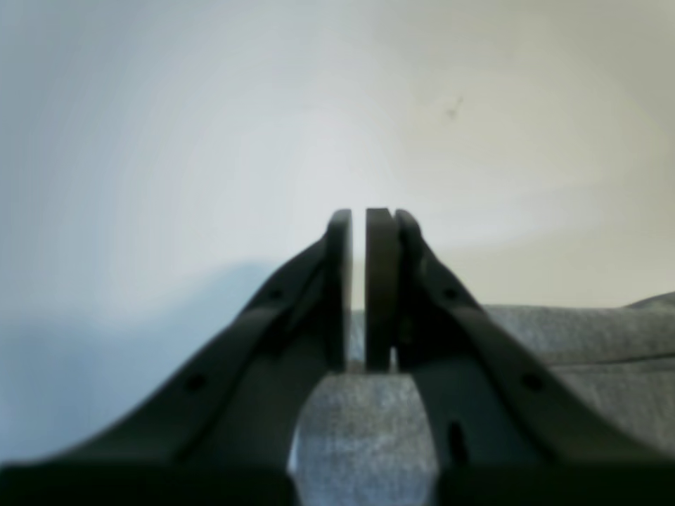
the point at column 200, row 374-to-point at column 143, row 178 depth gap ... 187 mm
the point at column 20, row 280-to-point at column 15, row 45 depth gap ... 64 mm
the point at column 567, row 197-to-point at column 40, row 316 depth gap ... 84 mm
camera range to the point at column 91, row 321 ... 237 mm
